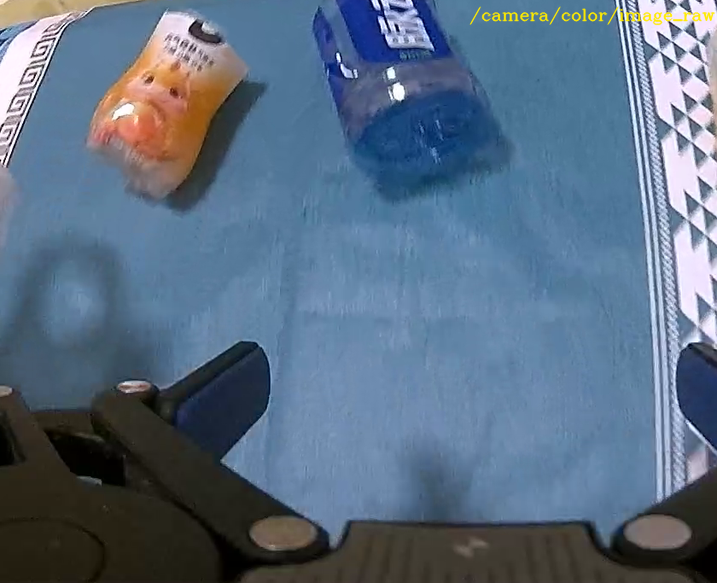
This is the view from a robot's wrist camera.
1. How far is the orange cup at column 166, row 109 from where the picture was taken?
29 cm
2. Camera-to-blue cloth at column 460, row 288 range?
27 cm
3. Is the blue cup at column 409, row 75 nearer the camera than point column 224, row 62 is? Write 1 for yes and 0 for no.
1
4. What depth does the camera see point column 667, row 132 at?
27 cm
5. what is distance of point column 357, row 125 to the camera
26 cm
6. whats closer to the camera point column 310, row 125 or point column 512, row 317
point column 512, row 317
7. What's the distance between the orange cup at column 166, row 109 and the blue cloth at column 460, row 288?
16 cm
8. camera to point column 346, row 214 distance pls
30 cm
